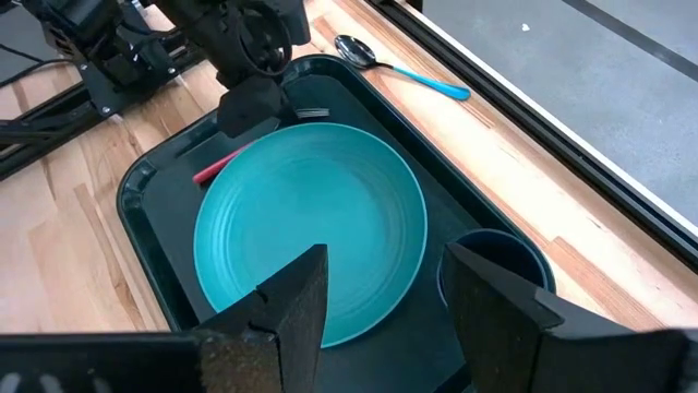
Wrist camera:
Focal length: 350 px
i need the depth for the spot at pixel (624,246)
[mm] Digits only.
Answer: 374
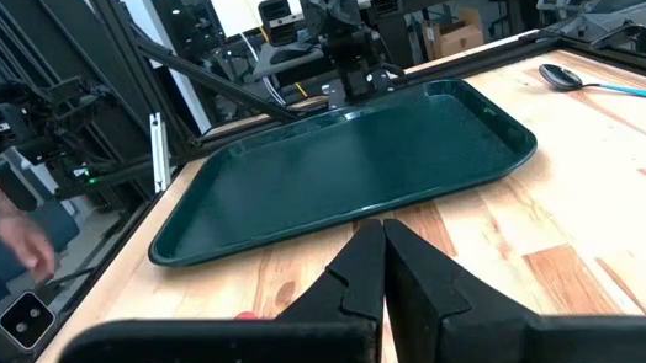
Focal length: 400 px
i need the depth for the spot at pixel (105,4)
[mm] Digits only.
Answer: 656
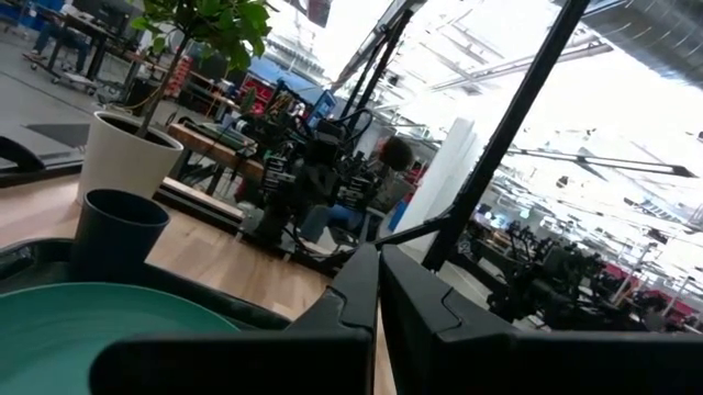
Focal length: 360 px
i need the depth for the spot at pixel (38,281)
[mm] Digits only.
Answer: 354
